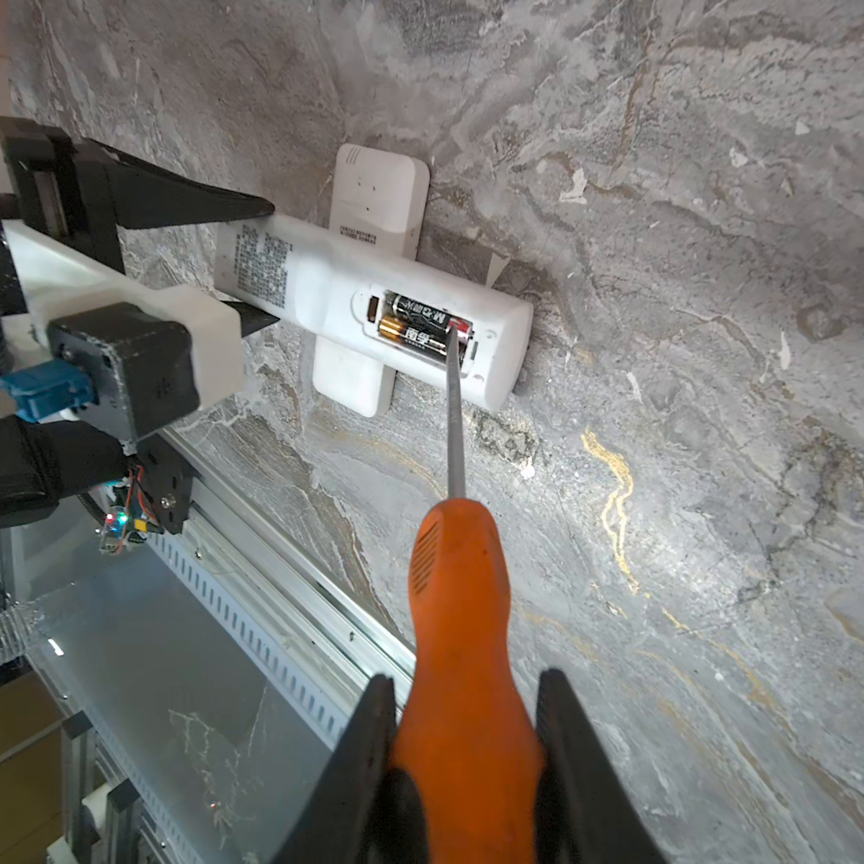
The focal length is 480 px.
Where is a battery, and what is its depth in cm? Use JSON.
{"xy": [430, 319], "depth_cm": 22.1}
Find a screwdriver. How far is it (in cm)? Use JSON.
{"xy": [469, 751], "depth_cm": 6.8}
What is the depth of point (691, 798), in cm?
23.1
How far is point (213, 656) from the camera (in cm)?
44.7
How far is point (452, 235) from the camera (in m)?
0.242
